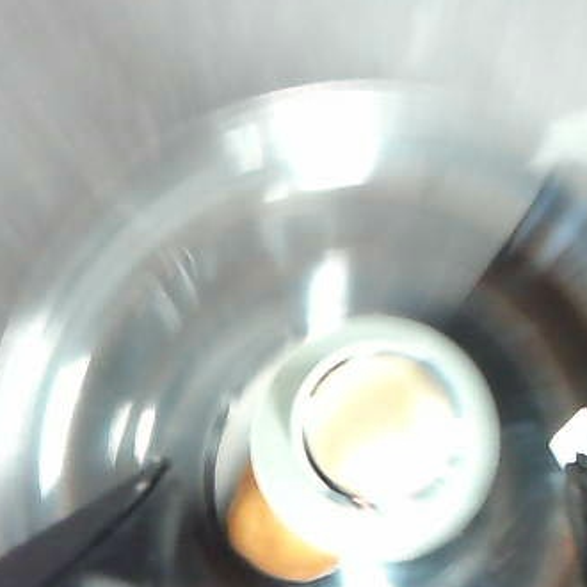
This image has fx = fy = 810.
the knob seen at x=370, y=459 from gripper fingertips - 90 millimetres
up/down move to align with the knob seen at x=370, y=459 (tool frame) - down: 43 millimetres
